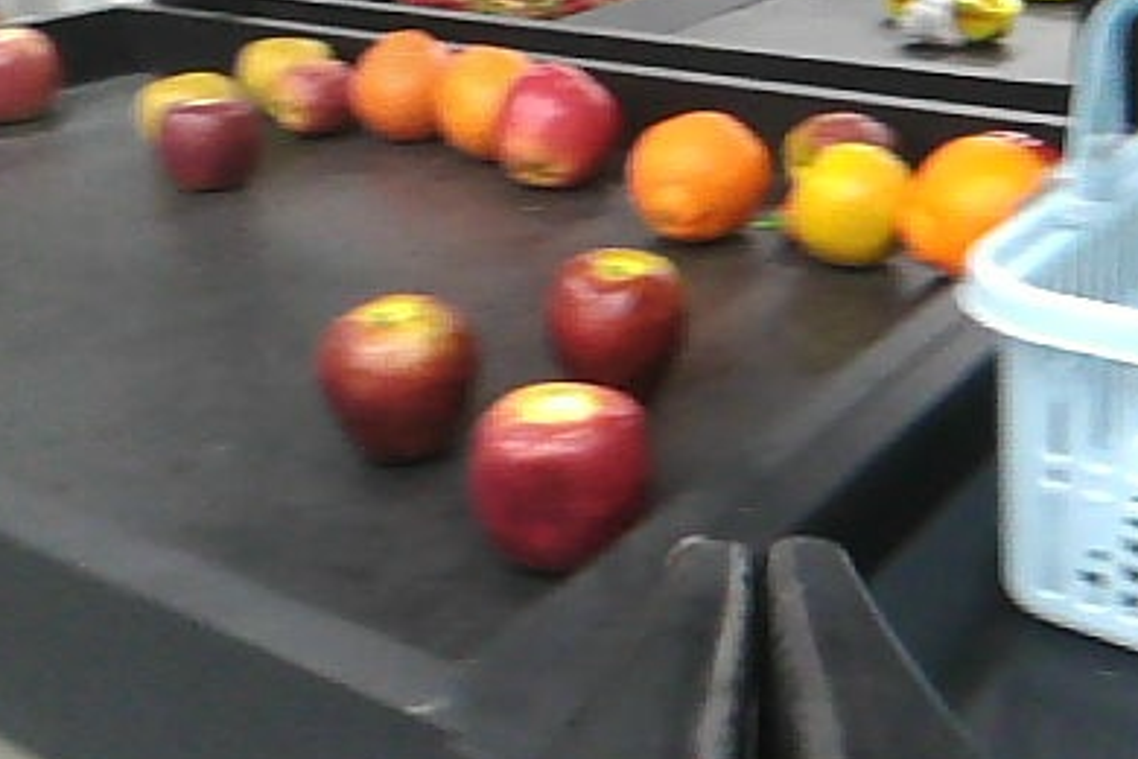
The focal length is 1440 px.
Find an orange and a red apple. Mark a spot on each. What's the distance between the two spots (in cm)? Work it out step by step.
Orange: at (698, 170), depth ~ 99.5 cm
Red apple: at (617, 302), depth ~ 74.9 cm
Gap in the image plane ~ 9.5 cm
Depth gap = 99.5 - 74.9 = 24.6 cm
Total distance = sqrt(gap in the image plane**2 + depth gap**2) = sqrt(9.5**2 + 24.6**2) = 26.4 cm
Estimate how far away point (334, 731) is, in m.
0.463
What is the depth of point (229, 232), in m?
1.087
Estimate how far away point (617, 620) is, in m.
0.485
